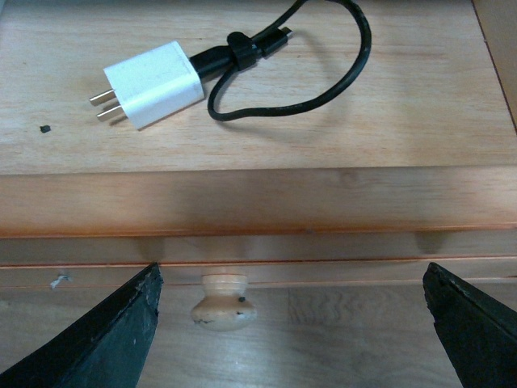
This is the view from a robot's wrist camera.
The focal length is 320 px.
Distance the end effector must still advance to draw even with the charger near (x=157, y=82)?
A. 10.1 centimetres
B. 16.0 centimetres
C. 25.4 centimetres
A
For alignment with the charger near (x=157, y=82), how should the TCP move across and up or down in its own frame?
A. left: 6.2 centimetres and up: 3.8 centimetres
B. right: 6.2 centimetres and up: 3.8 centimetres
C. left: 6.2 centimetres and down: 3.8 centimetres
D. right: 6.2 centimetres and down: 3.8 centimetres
A
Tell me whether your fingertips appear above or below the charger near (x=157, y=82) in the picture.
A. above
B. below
B
